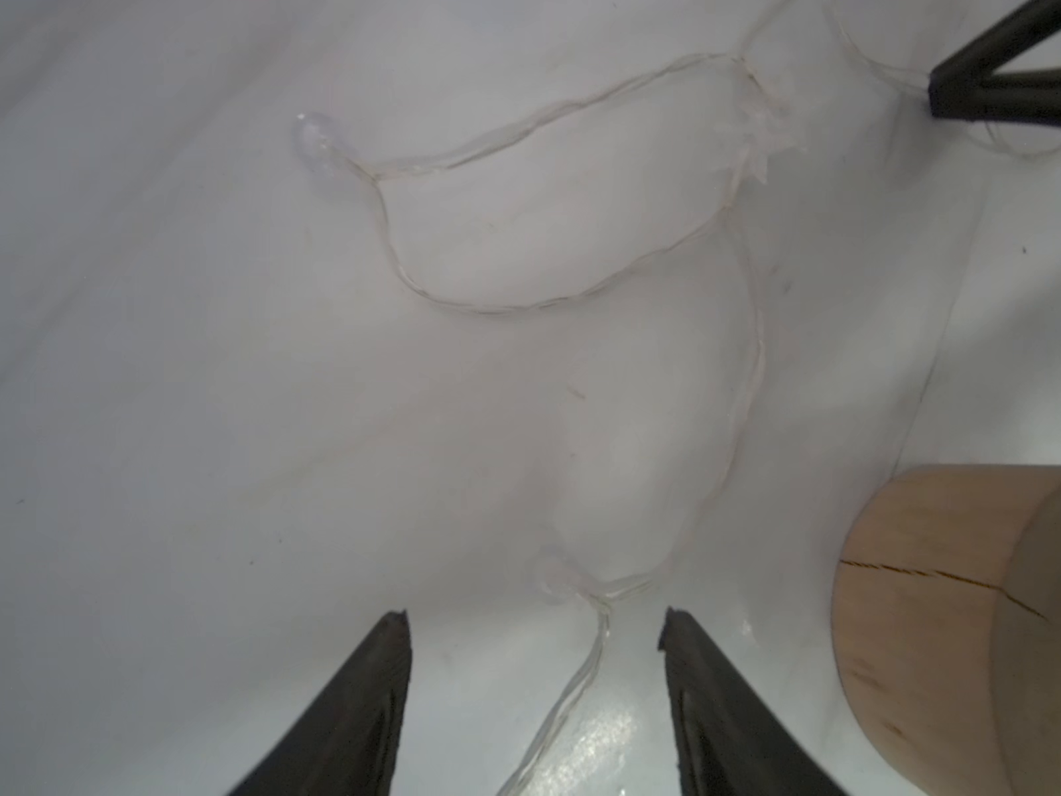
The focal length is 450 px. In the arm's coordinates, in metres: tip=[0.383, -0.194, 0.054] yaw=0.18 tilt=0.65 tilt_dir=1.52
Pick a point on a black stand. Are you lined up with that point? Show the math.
Black stand: pixel (1056, 97)
Where the gripper would land if lowered straight down: (517, 589)
Gap right in the image ≈ 0.187 m
Gap up in the image ≈ 0.154 m
Image right, in the arm's axes = (cos(yaw), sin(yaw)) = (cos(0.18), sin(0.18)) = (0.984, 0.179)
Image up, in the arm's axes = (-sin(yaw), cos(yaw)) = (-0.179, 0.984)
Move = gap right * image right + gap up * image up = 0.187 * (0.984, 0.179) + 0.154 * (-0.179, 0.984) = (0.156, 0.185) m
Target = tip + move = (0.383, -0.194) + (0.156, 0.185) = (0.539, -0.009) m
Distance to move = sqrt(0.156^2 + 0.185^2) = 0.242 m
Lined up (within 0.02 m)? 0.242 >= 0.02, so no
